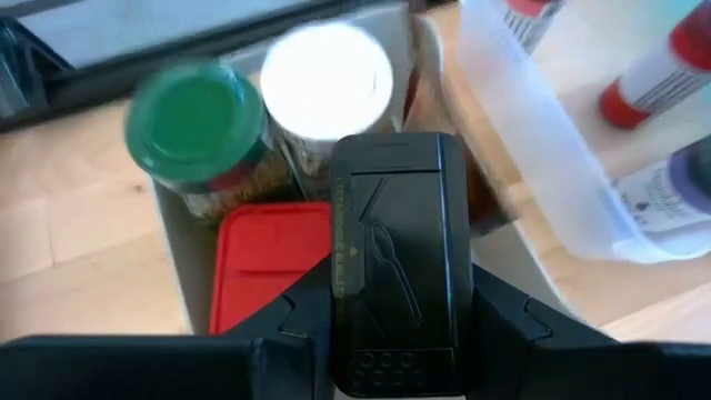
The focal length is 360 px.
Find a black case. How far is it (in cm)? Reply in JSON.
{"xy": [401, 273], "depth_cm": 7.7}
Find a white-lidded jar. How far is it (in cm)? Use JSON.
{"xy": [327, 68], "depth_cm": 12.0}
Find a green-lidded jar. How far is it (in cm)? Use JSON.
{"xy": [198, 140], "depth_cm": 11.3}
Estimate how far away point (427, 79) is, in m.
0.180
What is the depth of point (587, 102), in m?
0.243
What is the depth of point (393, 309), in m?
0.076
